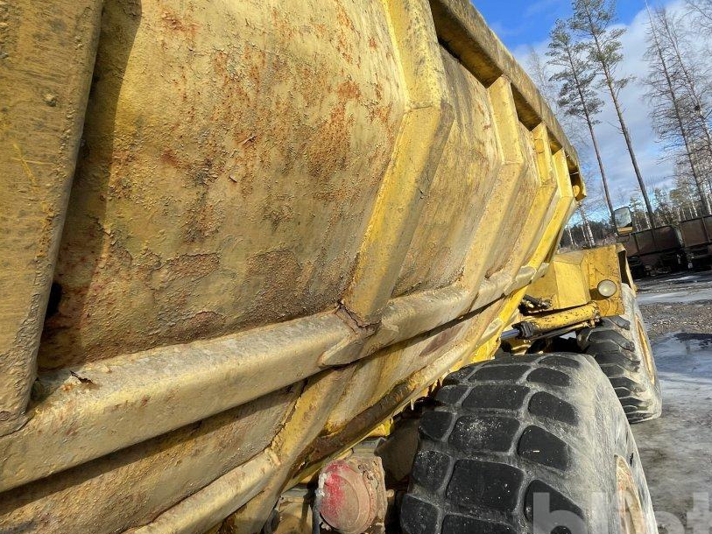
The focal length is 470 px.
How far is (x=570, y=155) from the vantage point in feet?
12.6

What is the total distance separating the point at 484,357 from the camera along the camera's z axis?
10.8 feet

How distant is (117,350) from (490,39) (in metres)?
2.00

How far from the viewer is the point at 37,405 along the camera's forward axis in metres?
0.71

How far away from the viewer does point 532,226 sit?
294cm

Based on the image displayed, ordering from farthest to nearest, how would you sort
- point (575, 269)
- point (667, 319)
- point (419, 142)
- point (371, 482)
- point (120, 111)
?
point (667, 319)
point (575, 269)
point (371, 482)
point (419, 142)
point (120, 111)

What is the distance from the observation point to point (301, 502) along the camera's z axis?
7.52ft

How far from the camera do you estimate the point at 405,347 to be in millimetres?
1849

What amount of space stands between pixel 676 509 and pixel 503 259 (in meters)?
2.15

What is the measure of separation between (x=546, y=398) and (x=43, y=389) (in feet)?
5.61

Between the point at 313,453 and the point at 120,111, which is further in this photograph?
the point at 313,453

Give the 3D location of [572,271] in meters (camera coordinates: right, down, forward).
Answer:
(2.23, 0.04, 4.82)

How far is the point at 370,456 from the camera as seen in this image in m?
2.35

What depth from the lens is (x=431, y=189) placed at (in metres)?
1.59

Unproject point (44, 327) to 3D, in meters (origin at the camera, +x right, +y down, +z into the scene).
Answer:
(-0.49, 0.10, 0.76)

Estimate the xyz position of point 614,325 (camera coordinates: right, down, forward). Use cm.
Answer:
(243, 54, 443)

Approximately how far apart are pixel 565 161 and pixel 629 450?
87.0 inches

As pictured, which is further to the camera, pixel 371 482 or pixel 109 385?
pixel 371 482

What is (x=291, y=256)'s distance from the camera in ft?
3.81

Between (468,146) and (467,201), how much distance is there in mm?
224

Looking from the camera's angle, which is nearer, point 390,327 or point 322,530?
point 390,327

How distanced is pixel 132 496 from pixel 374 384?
0.91 m

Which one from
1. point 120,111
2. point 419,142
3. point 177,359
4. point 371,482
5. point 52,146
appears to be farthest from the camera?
point 371,482
